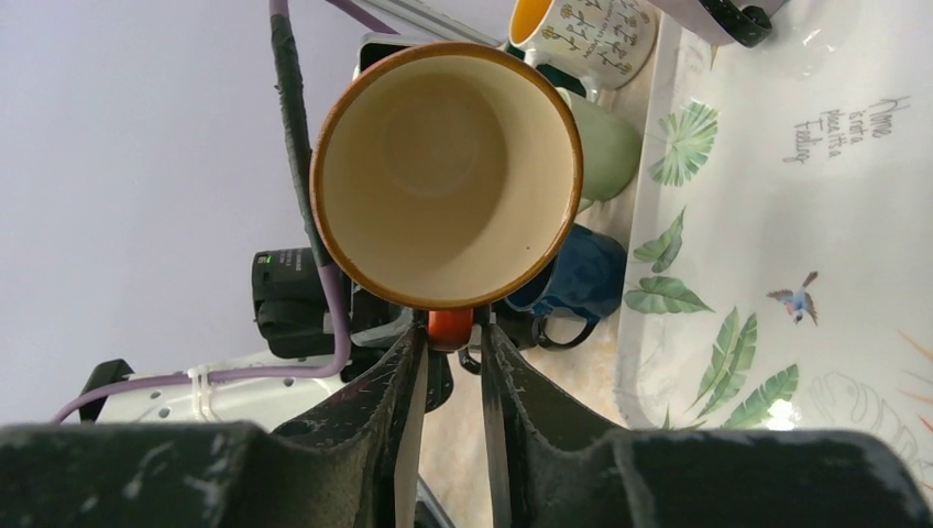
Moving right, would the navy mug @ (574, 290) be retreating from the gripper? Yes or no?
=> yes
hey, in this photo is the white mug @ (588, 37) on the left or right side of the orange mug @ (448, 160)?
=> right
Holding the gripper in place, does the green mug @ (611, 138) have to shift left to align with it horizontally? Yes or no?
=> yes
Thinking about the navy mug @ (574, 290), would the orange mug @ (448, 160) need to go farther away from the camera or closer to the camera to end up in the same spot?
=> farther
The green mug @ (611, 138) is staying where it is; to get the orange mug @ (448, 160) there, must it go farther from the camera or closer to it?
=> farther
